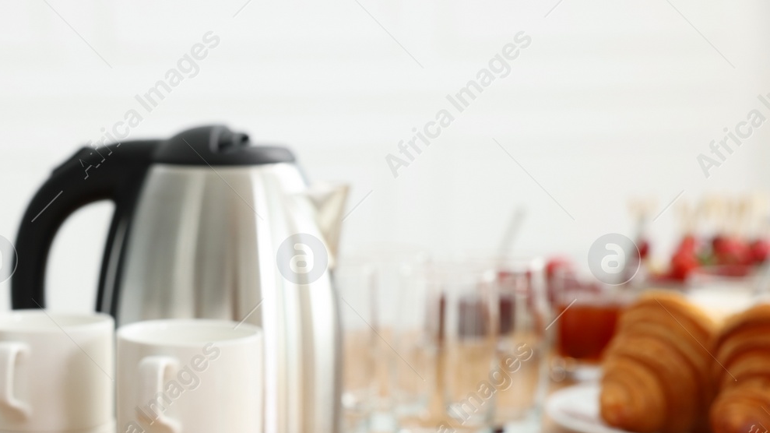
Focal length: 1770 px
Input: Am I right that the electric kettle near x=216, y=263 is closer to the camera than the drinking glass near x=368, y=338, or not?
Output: yep
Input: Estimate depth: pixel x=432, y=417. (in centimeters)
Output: Looks like 116.8cm.
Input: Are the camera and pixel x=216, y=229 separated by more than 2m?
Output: nope
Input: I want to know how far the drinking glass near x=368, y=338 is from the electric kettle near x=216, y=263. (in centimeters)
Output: ~25.2cm
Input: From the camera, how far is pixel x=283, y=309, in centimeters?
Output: Looks like 102.0cm.
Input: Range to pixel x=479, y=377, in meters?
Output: Maybe 1.140m.
